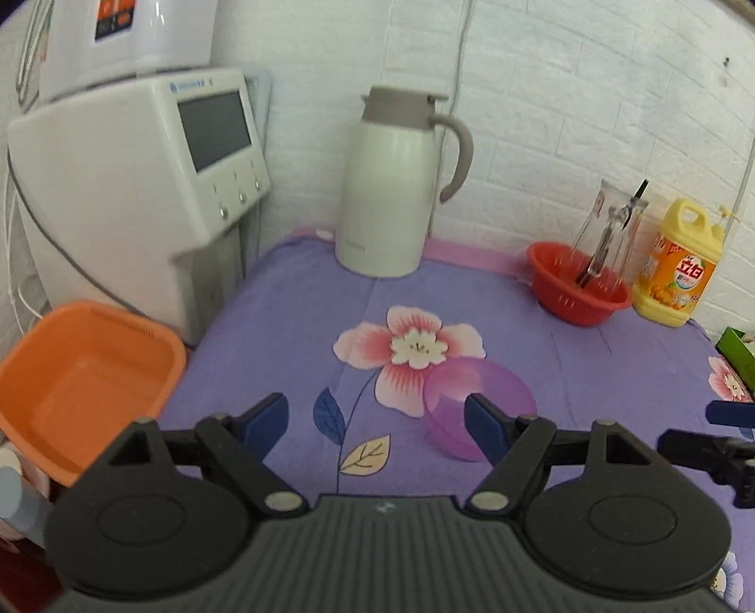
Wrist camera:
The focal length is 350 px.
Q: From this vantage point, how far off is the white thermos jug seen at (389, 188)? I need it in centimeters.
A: ~42.2 cm
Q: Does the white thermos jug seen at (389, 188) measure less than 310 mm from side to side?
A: Yes
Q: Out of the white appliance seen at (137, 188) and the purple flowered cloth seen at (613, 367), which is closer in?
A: The white appliance
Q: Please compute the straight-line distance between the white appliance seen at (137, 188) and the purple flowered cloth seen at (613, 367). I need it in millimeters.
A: ~654 mm
